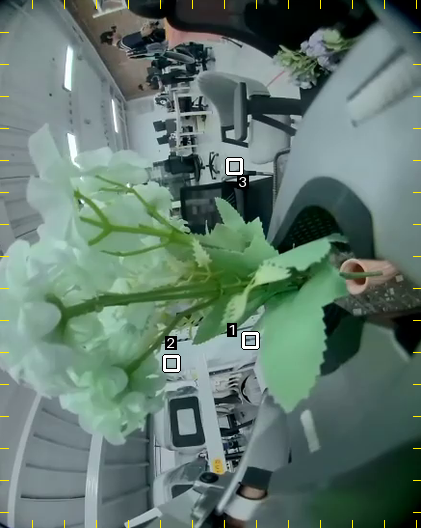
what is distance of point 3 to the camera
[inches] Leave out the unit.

82.0

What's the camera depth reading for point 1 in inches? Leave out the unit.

37.4

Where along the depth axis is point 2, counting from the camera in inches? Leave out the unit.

37.4

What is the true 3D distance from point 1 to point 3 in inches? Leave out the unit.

92.7

